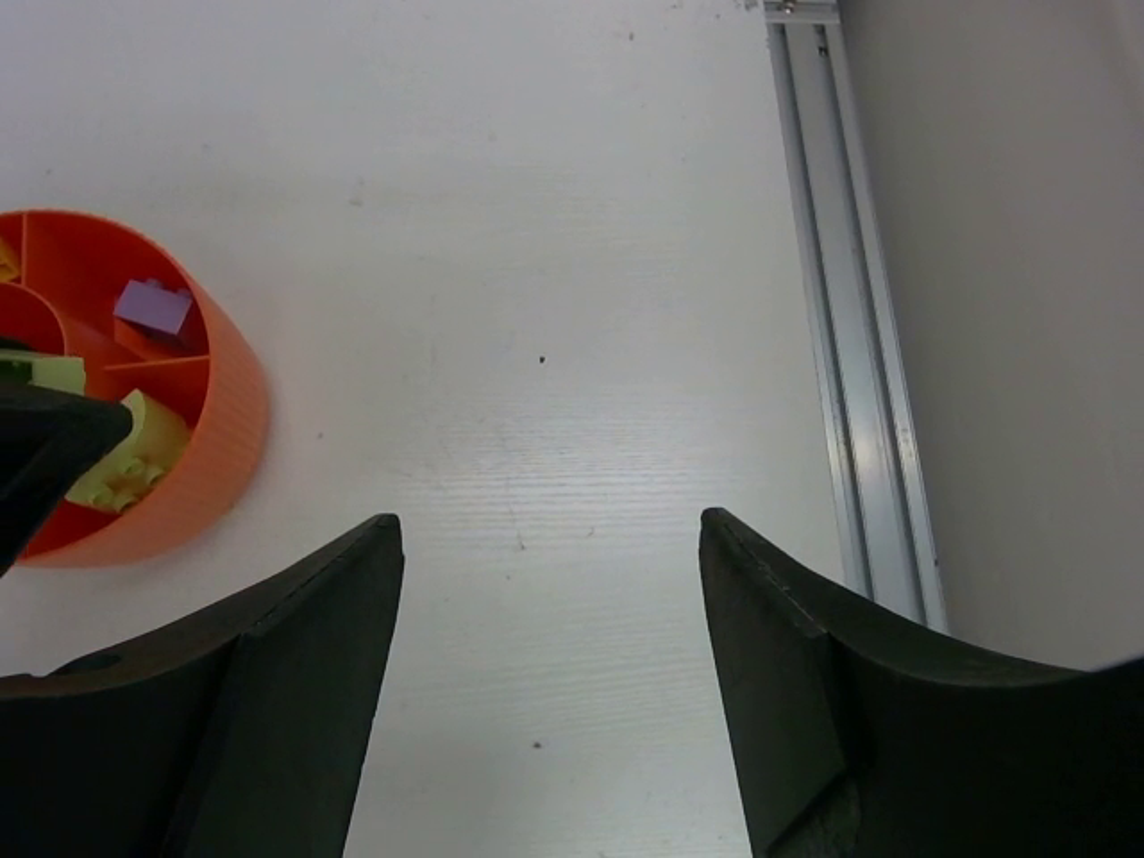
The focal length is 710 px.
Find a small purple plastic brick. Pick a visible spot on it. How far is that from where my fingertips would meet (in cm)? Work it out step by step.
Where the fingertips would meet: pixel (550, 525), depth ≈ 14.9 cm
Small purple plastic brick: pixel (145, 304), depth ≈ 32.5 cm
Ahead = object depth - fingertip depth = 32.5 - 14.9 = 17.6 cm
Right of the fingertips ≈ -19.5 cm
Down from the fingertips ≈ -7.9 cm
Straight-line distance = √(ahead² + right² + down²) = √(17.6² + (-19.5)² + (-7.9)²) = 27.4 cm
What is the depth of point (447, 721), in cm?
35.3
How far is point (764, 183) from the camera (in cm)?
44.0
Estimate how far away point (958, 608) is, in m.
0.405
